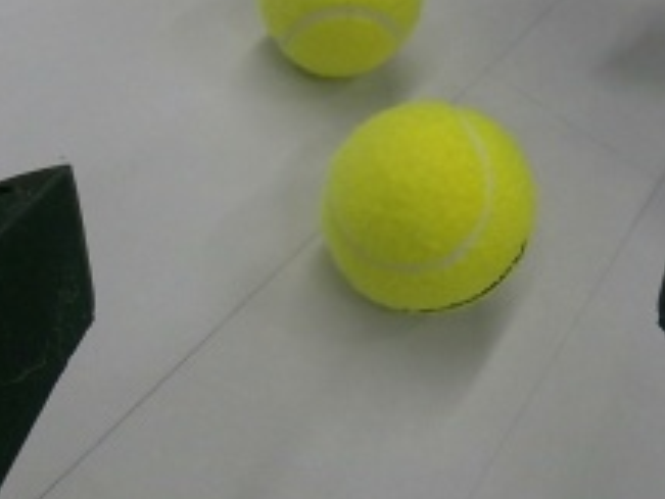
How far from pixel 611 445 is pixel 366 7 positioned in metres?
0.173

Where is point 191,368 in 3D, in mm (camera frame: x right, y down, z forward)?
(-43, 36, 201)

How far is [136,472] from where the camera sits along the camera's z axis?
0.181 m

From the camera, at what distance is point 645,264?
0.262 m

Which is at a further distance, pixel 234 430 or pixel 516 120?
pixel 516 120

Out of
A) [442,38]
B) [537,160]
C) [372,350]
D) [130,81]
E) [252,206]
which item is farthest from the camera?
[442,38]

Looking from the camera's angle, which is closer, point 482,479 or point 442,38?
point 482,479

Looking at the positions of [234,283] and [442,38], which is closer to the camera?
[234,283]

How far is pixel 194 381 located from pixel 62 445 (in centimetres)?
4.0

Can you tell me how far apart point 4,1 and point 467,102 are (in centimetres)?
20.1

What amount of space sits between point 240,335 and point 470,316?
8.0 cm

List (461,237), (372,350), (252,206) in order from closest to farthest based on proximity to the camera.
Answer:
1. (461,237)
2. (372,350)
3. (252,206)

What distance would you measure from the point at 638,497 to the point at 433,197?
117 millimetres

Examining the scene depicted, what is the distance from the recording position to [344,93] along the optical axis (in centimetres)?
28.4

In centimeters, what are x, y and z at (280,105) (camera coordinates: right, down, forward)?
(-2.1, -5.9, 27.3)

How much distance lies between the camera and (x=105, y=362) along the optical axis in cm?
19.6

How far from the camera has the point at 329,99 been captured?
28.0cm

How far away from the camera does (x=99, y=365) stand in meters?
0.196

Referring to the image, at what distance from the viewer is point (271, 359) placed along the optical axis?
0.208 metres

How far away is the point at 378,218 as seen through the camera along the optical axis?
0.610ft

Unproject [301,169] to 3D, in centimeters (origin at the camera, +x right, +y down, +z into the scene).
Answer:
(-1.2, -3.0, 25.5)

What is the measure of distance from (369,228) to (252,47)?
0.138m

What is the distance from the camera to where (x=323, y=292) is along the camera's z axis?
22.6 centimetres
